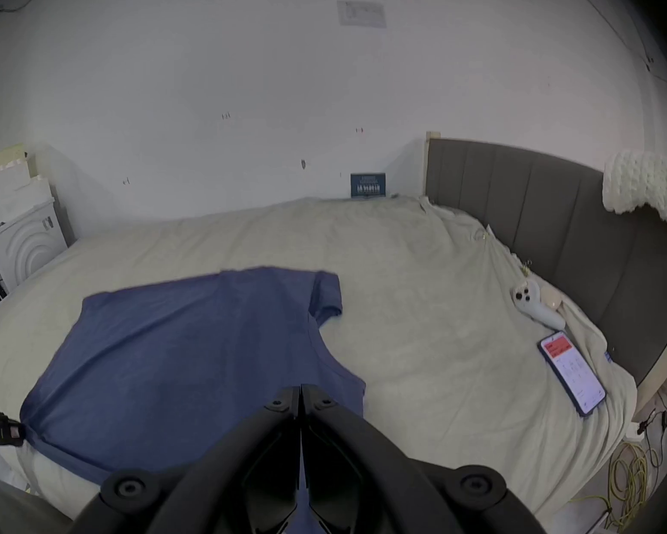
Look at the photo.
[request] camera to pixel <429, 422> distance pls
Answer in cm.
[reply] 24.4 cm
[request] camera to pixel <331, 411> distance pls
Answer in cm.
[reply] 7.8 cm
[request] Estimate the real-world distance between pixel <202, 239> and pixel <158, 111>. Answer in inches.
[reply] 31.9 in
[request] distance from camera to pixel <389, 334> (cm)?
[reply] 37.3 cm
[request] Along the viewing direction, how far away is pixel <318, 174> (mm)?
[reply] 1134 mm
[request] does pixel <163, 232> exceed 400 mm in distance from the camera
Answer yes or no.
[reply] yes
